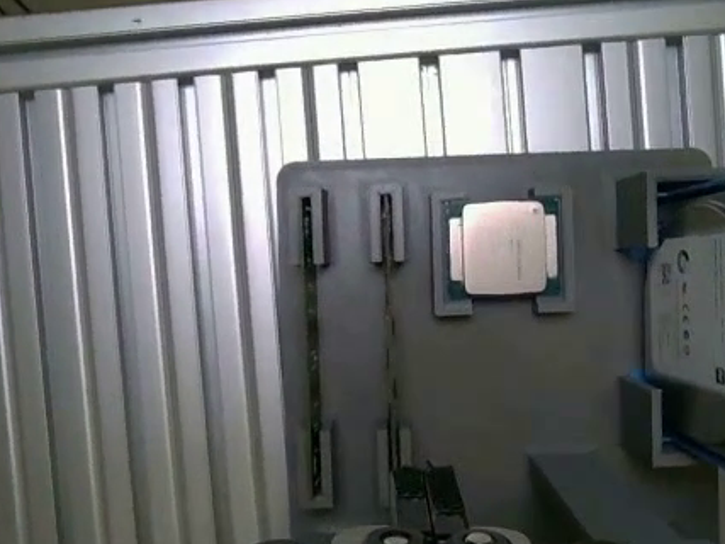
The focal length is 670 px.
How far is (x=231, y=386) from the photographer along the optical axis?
12.86 inches

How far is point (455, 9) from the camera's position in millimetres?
326

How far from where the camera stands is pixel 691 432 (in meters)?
0.266

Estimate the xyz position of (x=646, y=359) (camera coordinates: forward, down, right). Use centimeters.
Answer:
(30.7, 4.1, 13.2)

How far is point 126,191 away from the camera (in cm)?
32.9

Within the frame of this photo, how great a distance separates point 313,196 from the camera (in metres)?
0.296

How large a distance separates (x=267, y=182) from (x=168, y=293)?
0.073 meters

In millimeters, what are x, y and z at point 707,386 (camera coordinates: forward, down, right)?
(254, 44, 133)

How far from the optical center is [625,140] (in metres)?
0.322

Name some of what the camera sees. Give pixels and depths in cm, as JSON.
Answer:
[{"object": "slatted metal tabletop", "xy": [46, 381], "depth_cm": 33.0}, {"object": "processor chip", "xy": [505, 245], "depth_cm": 30.3}, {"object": "ram", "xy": [389, 366], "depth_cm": 31.5}, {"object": "grey holder plate", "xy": [505, 434], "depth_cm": 31.7}]

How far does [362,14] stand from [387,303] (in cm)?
14.1

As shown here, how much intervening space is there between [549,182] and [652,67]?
0.077m

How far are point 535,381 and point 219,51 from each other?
221mm

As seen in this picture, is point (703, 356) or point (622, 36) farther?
point (622, 36)

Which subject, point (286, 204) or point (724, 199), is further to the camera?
point (286, 204)

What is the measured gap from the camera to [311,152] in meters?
0.327

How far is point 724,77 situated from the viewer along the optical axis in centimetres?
32.3

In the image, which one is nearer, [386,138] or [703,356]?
[703,356]
